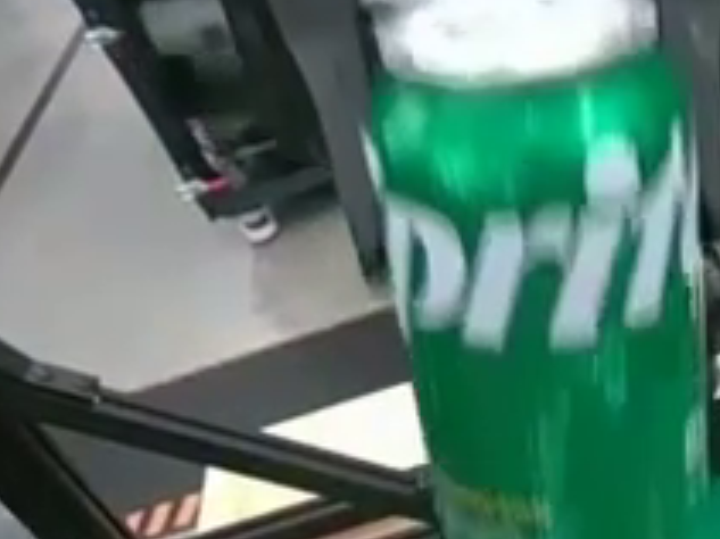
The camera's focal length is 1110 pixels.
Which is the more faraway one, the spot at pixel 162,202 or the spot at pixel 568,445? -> The spot at pixel 162,202 is further away.
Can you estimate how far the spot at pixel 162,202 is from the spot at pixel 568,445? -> roughly 324.9 centimeters
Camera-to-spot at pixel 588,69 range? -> Estimated at 19.3 centimeters.
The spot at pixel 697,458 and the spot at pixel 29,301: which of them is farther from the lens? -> The spot at pixel 29,301.
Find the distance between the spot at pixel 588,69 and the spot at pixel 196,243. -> Looks like 295.6 centimeters.
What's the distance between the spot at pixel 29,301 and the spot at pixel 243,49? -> Roughly 308.1 centimeters.
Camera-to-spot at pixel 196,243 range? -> It's about 311.3 centimeters away.
